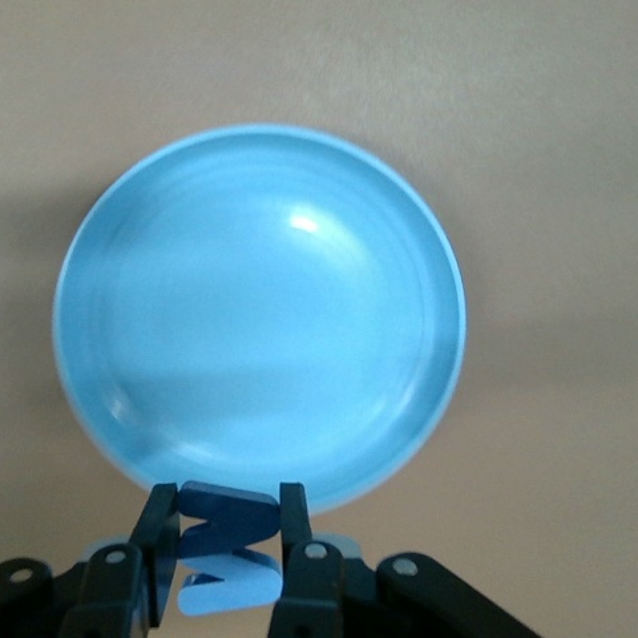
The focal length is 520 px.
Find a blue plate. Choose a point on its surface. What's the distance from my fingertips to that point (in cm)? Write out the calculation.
Where the fingertips would meet: at (228, 508), depth ≈ 16.4 cm
Blue plate: at (261, 311), depth ≈ 26.2 cm
Ahead = object depth - fingertip depth = 26.2 - 16.4 = 9.8 cm
Right of the fingertips ≈ 1.0 cm
Down from the fingertips ≈ -6.5 cm
Distance = √(ahead² + right² + down²) = √(9.8² + 1.0² + (-6.5)²) = 11.8 cm
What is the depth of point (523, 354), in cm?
27.6
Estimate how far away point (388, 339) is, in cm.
26.5
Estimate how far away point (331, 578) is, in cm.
10.7
